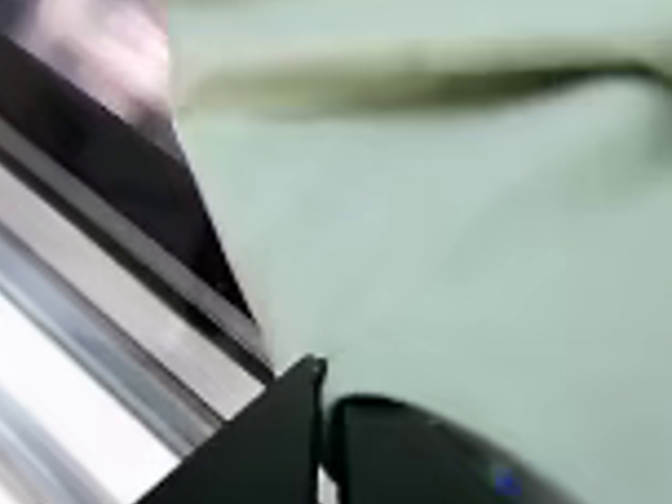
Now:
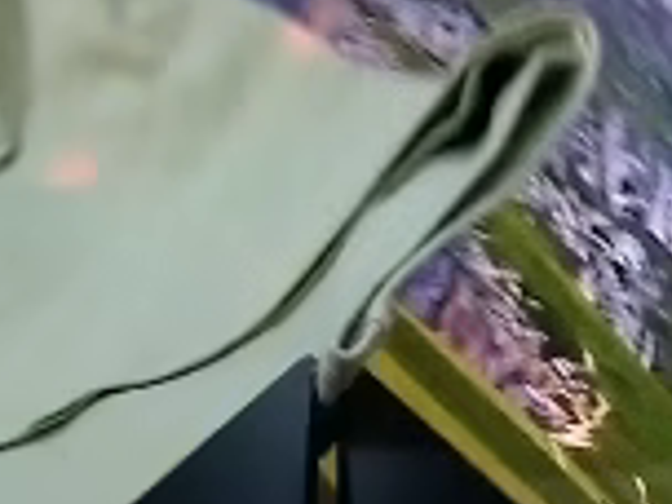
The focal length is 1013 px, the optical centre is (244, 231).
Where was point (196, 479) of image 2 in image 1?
on the gripper
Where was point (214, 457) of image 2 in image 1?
on the gripper
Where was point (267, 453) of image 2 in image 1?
on the gripper
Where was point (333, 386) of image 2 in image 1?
on the gripper
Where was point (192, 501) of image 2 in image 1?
on the gripper
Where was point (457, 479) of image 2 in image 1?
on the gripper
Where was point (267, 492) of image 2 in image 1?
on the gripper
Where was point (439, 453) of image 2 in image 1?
on the gripper
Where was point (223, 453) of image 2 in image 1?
on the gripper
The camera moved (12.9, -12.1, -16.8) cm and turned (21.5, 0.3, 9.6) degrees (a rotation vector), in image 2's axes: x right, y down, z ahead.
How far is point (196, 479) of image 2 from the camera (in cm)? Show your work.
Match in image 1: it moves with the camera, so can't triangulate
Depth by eye ~ 11.7 cm
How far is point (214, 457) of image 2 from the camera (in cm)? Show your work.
Match in image 1: it moves with the camera, so can't triangulate
Depth by eye ~ 12.4 cm
